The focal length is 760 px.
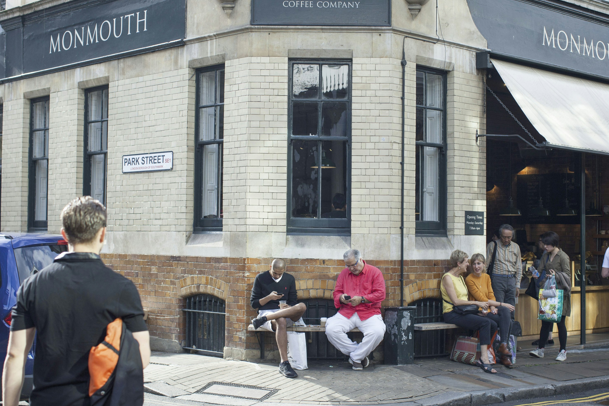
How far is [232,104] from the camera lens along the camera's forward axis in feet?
33.5

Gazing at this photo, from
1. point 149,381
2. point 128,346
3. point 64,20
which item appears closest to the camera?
point 128,346

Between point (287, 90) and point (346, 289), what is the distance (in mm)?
2759

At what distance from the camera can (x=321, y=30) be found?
392 inches

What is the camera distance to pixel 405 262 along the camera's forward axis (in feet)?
32.7

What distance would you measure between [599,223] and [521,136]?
5.34 m

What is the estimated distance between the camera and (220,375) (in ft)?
29.7

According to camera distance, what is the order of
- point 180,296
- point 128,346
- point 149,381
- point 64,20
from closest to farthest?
point 128,346 < point 149,381 < point 180,296 < point 64,20

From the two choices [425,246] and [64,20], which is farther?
[64,20]

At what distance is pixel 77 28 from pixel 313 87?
188 inches

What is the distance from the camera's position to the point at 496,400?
815cm

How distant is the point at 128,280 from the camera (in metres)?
3.46

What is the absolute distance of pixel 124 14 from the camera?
1183cm

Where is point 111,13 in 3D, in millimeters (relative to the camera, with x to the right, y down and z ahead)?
(-3045, -2992, 12024)

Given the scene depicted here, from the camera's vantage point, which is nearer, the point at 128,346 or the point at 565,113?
the point at 128,346

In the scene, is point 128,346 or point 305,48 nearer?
point 128,346

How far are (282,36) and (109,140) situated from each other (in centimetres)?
359

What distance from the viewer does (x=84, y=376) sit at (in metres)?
3.27

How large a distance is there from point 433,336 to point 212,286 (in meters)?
3.07

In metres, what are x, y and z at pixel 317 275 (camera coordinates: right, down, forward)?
(0.16, 0.93, 9.76)

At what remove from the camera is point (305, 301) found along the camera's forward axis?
387 inches

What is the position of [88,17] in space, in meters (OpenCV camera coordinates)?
(-3.50, -3.02, 12.40)

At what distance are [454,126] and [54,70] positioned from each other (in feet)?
22.6
